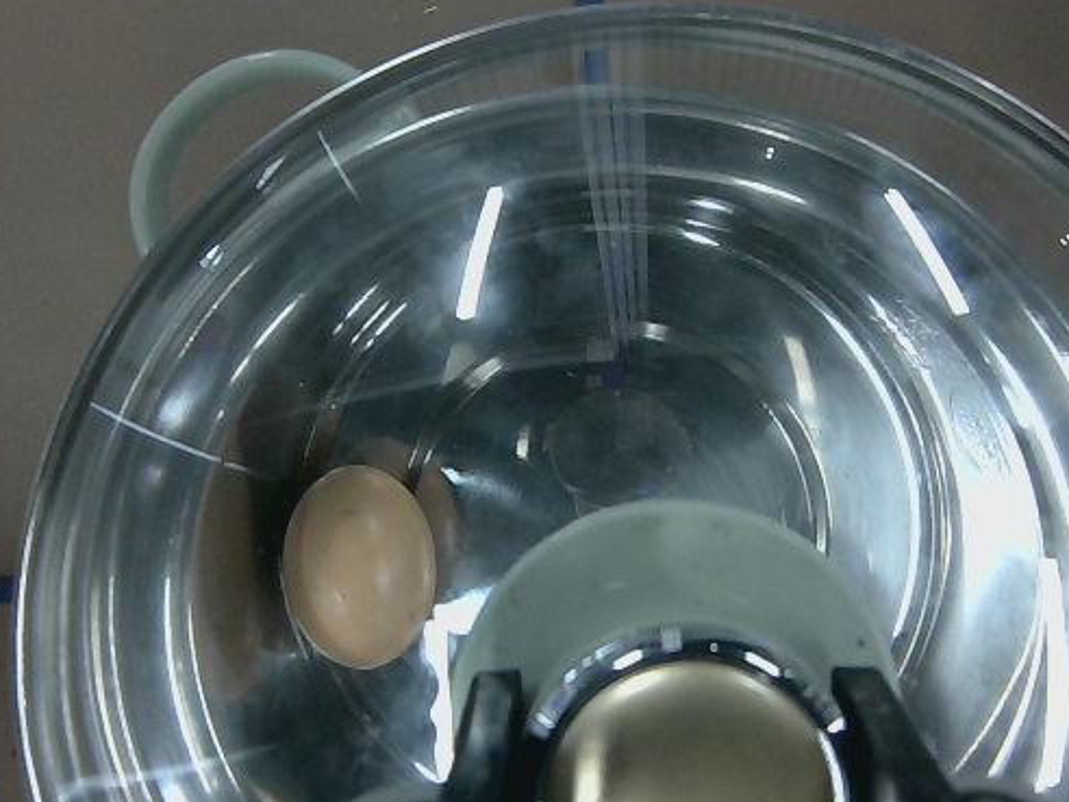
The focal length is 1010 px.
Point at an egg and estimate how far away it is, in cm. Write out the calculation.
Position in the image: (357, 550)
Edge pixels: (359, 466), (359, 668)
Size in the image = 668 - 466 = 202 px
Actual size ≈ 5.6 cm
Distance = focal length · actual size / size in the image = 1010 · 5.6 / 202 = 28.0 cm
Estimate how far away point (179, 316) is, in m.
0.195
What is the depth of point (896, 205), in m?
0.209
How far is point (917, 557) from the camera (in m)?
0.284
